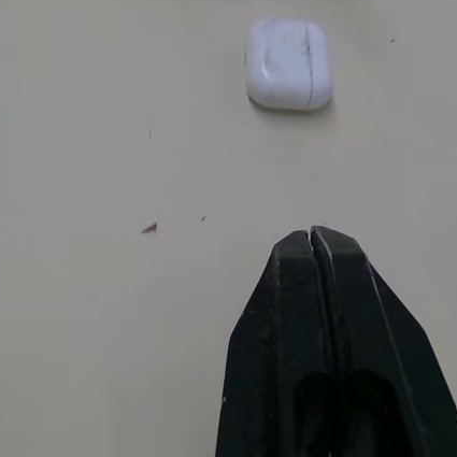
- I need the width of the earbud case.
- 45 mm.
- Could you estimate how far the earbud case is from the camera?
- 210 mm.
